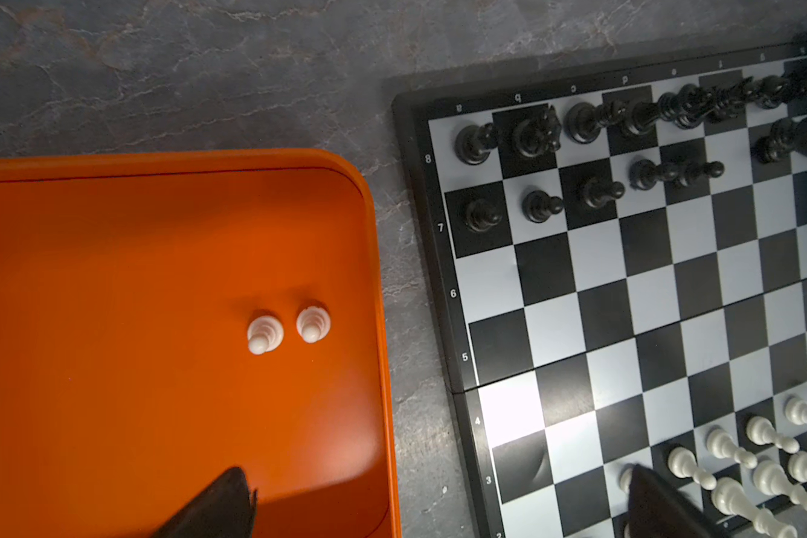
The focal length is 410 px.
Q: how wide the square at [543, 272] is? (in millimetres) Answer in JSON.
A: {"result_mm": 32}
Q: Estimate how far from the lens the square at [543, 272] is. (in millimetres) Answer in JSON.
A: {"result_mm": 214}
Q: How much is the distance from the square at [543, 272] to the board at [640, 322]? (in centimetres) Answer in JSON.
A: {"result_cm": 6.7}
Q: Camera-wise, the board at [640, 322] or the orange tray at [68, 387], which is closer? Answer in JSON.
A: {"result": "orange tray"}
